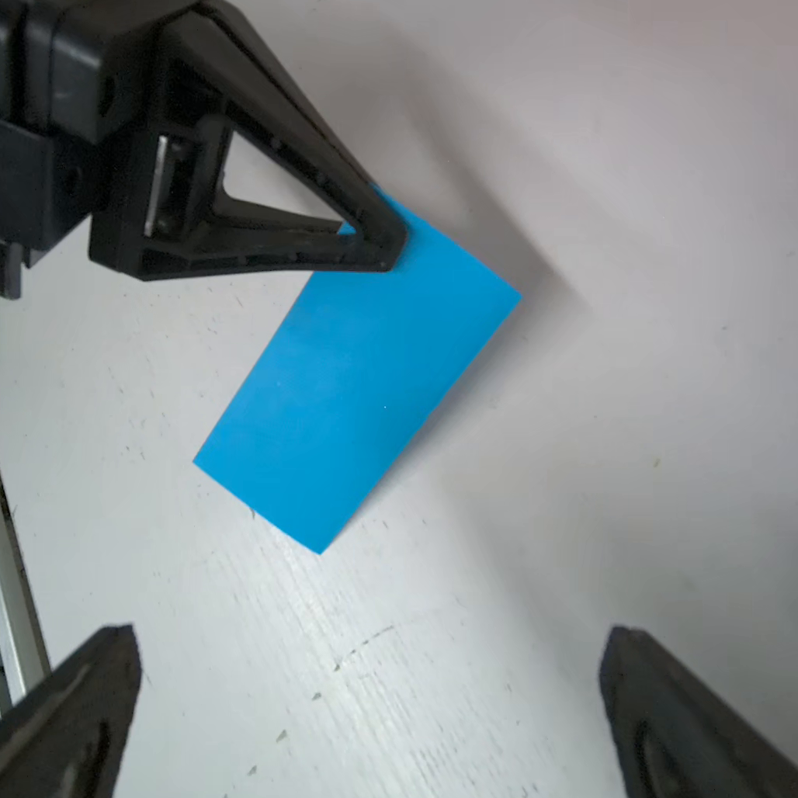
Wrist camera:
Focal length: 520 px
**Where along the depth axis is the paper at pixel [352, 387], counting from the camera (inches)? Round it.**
About 7 in

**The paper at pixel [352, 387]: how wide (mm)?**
About 59 mm

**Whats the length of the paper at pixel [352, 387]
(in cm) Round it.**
About 11 cm

